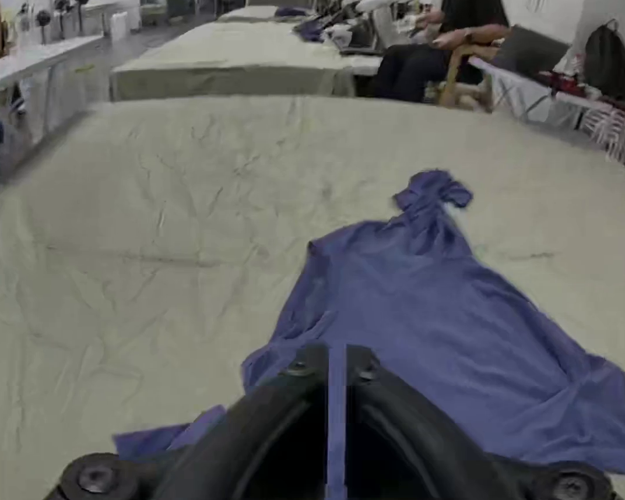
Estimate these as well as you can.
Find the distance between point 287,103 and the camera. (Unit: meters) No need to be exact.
0.91 meters
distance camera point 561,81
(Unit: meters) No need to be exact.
0.92 meters
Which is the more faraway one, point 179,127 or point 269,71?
point 269,71
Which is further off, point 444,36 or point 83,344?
point 444,36
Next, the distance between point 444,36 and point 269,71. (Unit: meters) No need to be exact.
0.90 meters
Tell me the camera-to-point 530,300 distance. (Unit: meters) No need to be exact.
0.43 meters
